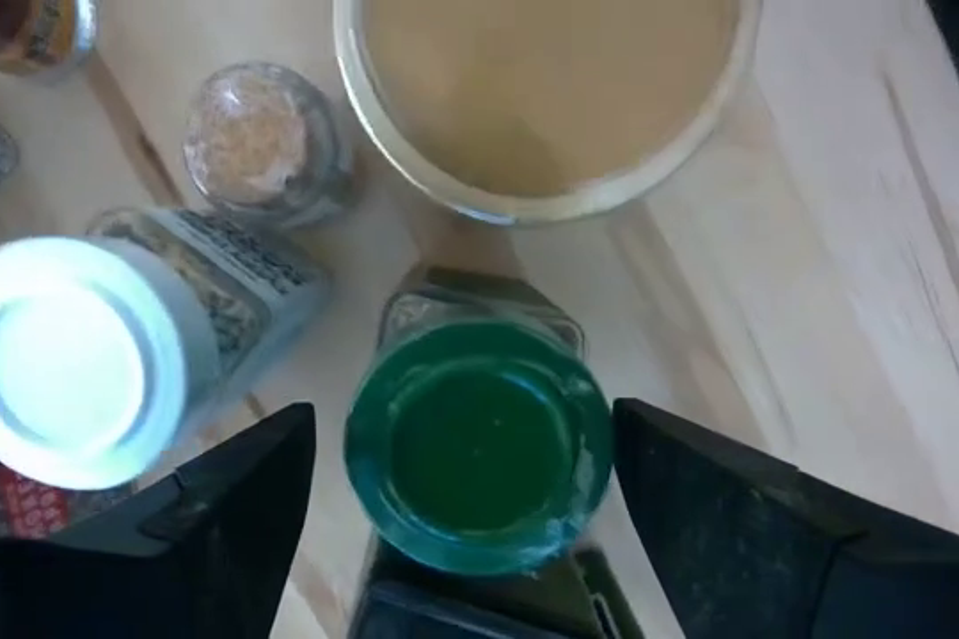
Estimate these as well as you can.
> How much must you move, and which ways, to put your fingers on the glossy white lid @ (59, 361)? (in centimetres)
6.8 centimetres to the left; 1.7 centimetres up; 0.9 centimetres back
